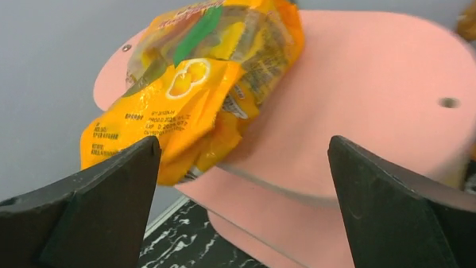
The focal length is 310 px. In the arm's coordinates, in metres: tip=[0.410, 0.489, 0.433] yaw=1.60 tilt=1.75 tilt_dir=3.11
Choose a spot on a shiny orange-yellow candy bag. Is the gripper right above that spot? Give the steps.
Shiny orange-yellow candy bag: at (202, 83)
Going straight down, the gripper lands at: (273, 203)
Error right in the image ≈ -0.020 m
Error up in the image ≈ 0.042 m
Image right, in the arm's axes = (cos(yaw), sin(yaw)) = (cos(1.60), sin(1.60)) = (-0.029, 1.000)
Image up, in the arm's axes = (-sin(yaw), cos(yaw)) = (-1.000, -0.029)
Move = error right × image right + error up × image up = -0.020 × (-0.029, 1.000) + 0.042 × (-1.000, -0.029) = (-0.041, -0.021) m
New position = tip + move = (0.410, 0.489) + (-0.041, -0.021) = (0.369, 0.468) m
Length of the move = √((-0.041)² + (-0.021)²) = 0.046 m
Lined up (within 0.02 m)? 0.046 ≥ 0.02, so no
